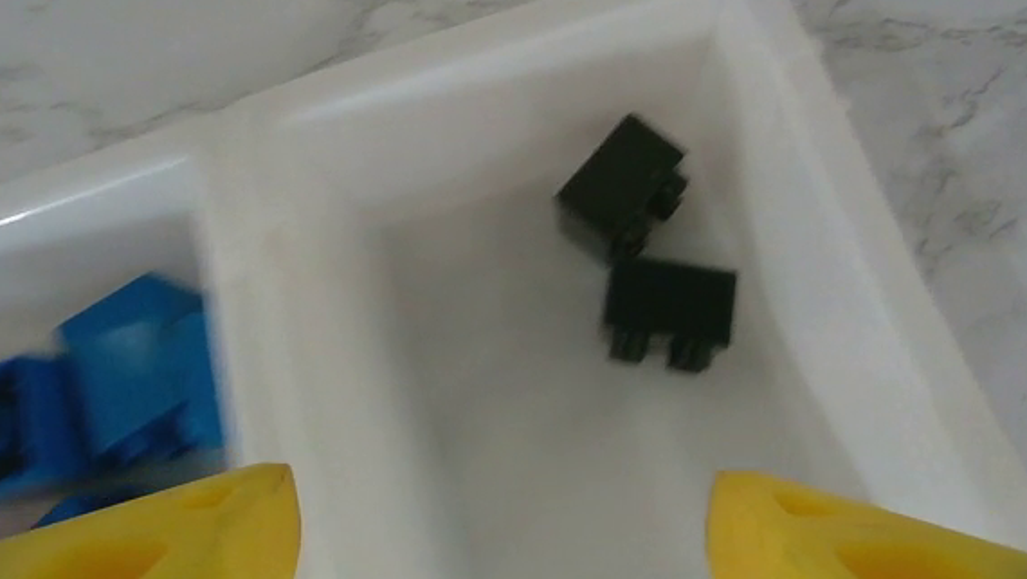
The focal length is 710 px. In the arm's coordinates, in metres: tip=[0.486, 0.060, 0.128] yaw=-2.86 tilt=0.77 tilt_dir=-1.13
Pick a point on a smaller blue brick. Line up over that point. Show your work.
Smaller blue brick: pixel (4, 437)
Going straight down, the gripper lands at: (562, 488)
Offset right in the picture ≈ -0.138 m
Offset up in the picture ≈ 0.011 m
Picture right, in the arm's axes = (cos(yaw), sin(yaw)) = (cos(-2.86), sin(-2.86)) = (-0.961, -0.278)
Picture up, in the arm's axes = (-sin(yaw), cos(yaw)) = (0.278, -0.961)
Move = offset right · picture right + offset up · picture up = -0.138 · (-0.961, -0.278) + 0.011 · (0.278, -0.961) = (0.136, 0.028) m
New position = tip + move = (0.486, 0.060) + (0.136, 0.028) = (0.622, 0.088) m
Distance to move = √(0.136² + 0.028²) = 0.139 m
Lined up to begin with (within 0.02 m)? 0.139 ≥ 0.02, so no
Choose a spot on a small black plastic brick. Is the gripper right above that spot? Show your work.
Small black plastic brick: pixel (656, 298)
Going straight down, the gripper lands at: (562, 488)
Offset right in the picture ≈ 0.027 m
Offset up in the picture ≈ 0.045 m
Picture right, in the arm's axes = (cos(yaw), sin(yaw)) = (cos(-2.86), sin(-2.86)) = (-0.961, -0.278)
Picture up, in the arm's axes = (-sin(yaw), cos(yaw)) = (0.278, -0.961)
Move = offset right · picture right + offset up · picture up = 0.027 · (-0.961, -0.278) + 0.045 · (0.278, -0.961) = (-0.013, -0.051) m
New position = tip + move = (0.486, 0.060) + (-0.013, -0.051) = (0.473, 0.009) m
Distance to move = √((-0.013)² + (-0.051)²) = 0.053 m
Lined up (within 0.02 m)? 0.053 ≥ 0.02, so no
